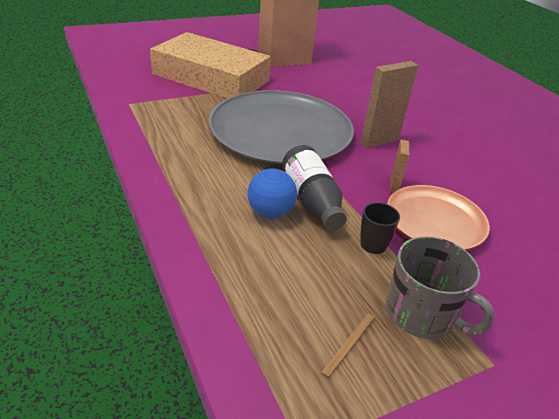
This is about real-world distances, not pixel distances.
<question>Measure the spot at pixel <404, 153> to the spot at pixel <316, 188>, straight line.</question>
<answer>5.8 in</answer>
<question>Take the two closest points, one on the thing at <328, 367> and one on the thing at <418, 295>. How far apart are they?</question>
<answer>0.8 in</answer>
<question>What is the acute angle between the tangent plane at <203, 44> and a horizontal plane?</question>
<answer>0 degrees</answer>
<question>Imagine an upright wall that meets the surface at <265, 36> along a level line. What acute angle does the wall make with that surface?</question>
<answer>0 degrees</answer>
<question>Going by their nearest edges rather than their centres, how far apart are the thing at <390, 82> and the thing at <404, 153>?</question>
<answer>3.5 in</answer>
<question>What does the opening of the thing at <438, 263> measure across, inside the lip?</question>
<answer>3.2 in</answer>
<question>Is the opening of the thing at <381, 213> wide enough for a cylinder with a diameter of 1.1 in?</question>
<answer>yes</answer>
